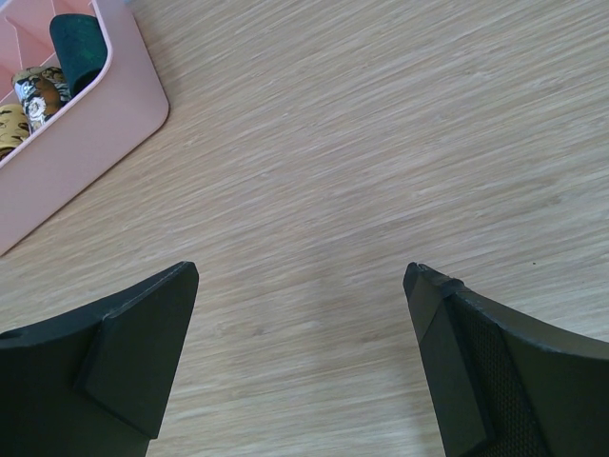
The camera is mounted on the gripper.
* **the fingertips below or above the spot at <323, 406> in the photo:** above
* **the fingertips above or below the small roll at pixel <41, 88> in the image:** below
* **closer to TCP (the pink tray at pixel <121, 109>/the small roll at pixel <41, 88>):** the pink tray
